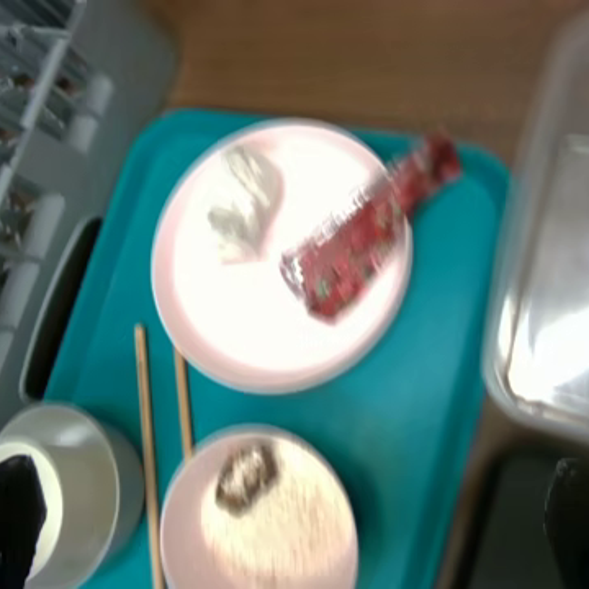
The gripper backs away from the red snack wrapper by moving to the left.
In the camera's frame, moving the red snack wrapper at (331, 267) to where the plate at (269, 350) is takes 4 cm to the left, 6 cm down and 3 cm forward.
